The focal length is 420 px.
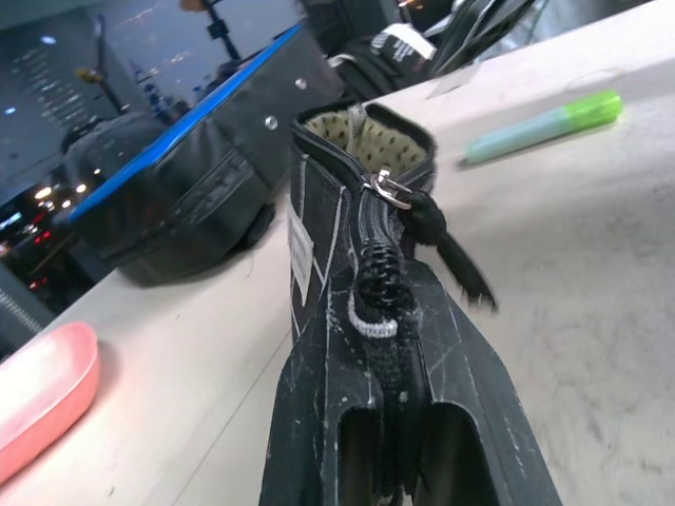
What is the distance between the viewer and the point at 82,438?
30.1 cm

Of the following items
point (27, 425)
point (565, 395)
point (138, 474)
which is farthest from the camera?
point (27, 425)

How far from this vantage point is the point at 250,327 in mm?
315

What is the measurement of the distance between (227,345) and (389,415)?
0.27m

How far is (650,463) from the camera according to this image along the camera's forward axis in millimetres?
125

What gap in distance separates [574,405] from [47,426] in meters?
0.33

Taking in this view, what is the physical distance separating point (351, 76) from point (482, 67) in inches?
12.74

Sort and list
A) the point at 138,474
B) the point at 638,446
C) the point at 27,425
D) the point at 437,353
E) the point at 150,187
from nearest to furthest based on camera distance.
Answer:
the point at 437,353 < the point at 638,446 < the point at 138,474 < the point at 27,425 < the point at 150,187

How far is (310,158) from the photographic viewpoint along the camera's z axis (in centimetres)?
14.1

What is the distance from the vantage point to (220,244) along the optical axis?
0.41 meters

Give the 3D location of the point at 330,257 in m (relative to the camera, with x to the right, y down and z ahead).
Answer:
(-0.002, 0.001, 0.123)

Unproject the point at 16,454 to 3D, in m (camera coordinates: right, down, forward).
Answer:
(-0.223, 0.138, 0.287)

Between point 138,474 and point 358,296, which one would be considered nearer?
point 358,296

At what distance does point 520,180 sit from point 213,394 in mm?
253

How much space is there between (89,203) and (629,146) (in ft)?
1.49

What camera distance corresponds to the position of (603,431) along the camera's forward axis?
138 mm

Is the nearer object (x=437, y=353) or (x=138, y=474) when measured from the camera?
(x=437, y=353)

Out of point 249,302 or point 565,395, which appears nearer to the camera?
point 565,395

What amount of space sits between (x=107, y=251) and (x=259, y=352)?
0.27m

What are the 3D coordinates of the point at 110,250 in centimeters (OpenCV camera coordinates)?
(-24.5, -0.6, 44.6)

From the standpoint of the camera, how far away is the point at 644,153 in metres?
0.25

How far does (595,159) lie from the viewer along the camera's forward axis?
0.27 metres

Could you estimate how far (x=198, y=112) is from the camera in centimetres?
42.3
